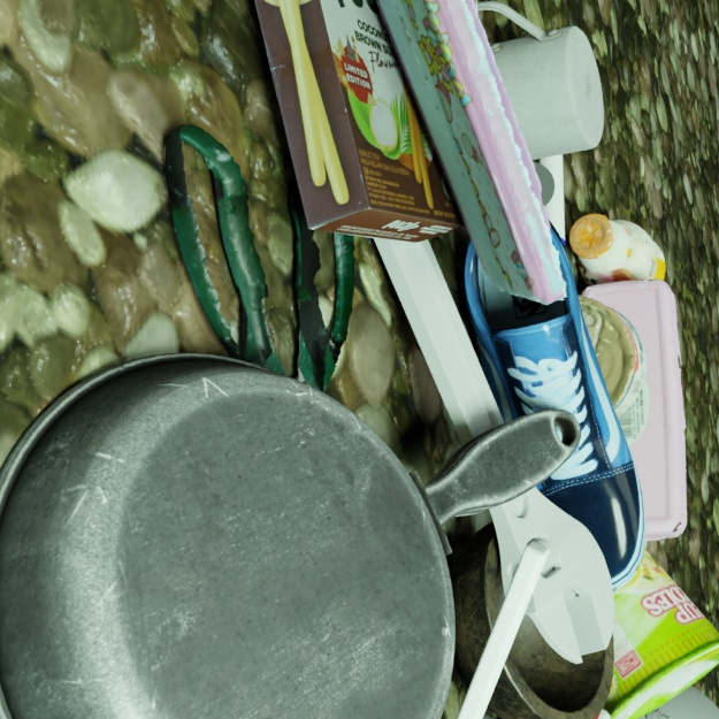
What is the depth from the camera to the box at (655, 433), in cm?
82.8
